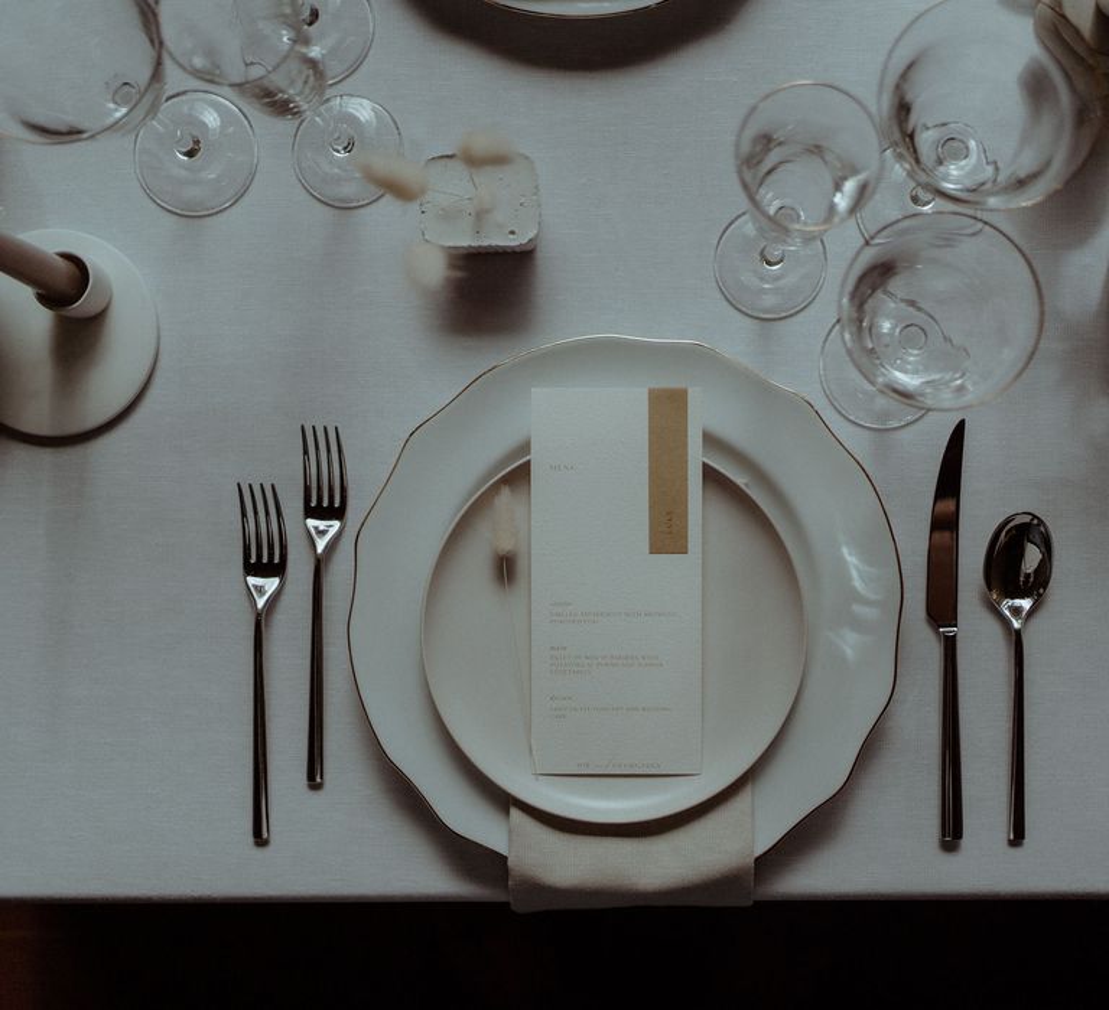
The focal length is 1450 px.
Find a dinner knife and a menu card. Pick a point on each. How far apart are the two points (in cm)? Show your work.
Dinner knife: pixel (947, 622), depth: about 80.3 cm
Menu card: pixel (615, 582), depth: about 80.6 cm
Gap in the image plane: about 18.5 cm
Depth gap = 80.6 - 80.3 = 0.3 cm
Total distance = sqrt(gap in the image plane^2 + depth gap^2) = sqrt(18.5^2 + 0.3^2) = 18.5 cm
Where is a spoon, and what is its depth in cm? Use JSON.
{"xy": [1015, 605], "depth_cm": 80.7}
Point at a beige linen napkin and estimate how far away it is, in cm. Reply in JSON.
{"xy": [633, 859], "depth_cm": 78.6}
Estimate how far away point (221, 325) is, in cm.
84.3
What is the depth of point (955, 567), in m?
0.80
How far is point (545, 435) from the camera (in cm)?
80.8
